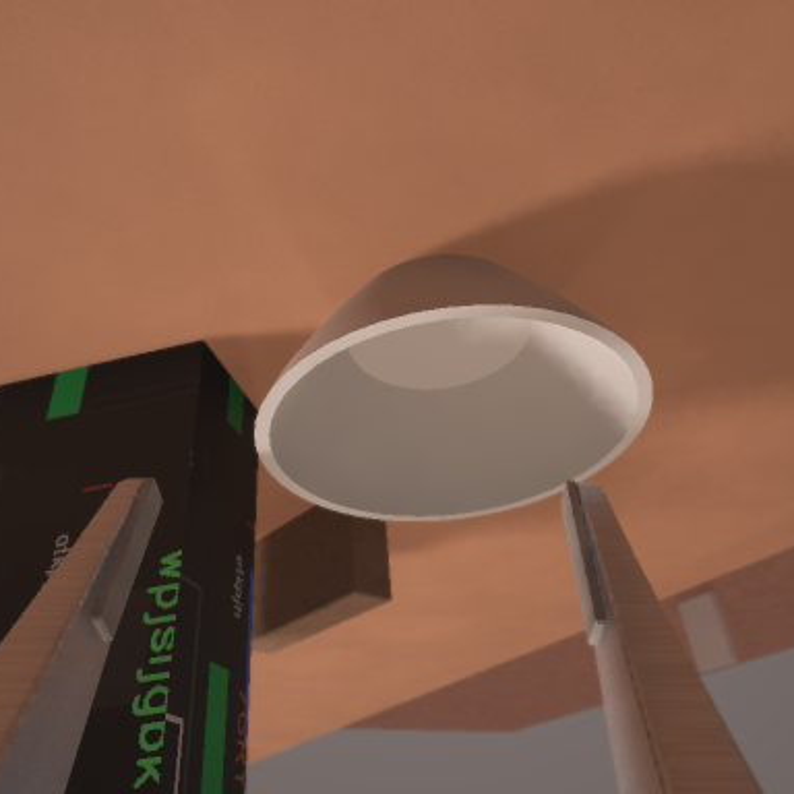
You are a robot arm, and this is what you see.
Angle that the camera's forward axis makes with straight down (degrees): 55 deg
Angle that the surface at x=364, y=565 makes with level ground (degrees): 90 deg
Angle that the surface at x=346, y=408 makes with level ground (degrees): 57 deg
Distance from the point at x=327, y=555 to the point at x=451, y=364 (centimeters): 10.2 cm
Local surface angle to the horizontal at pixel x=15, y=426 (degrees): 90 deg
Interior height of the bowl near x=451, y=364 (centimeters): 3.3 cm
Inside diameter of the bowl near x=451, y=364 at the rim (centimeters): 9.1 cm
